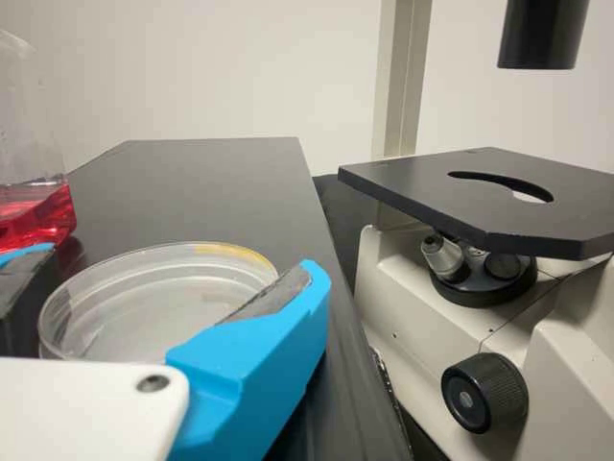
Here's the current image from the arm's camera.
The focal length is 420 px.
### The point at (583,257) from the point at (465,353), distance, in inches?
4.4

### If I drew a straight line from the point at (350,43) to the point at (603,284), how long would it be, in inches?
33.9

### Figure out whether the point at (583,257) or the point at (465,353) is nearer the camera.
point at (583,257)

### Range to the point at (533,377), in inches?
9.6

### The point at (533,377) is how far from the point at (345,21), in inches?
34.9

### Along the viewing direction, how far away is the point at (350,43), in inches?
37.6

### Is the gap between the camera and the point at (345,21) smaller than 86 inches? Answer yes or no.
Yes.

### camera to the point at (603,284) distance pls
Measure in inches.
8.9

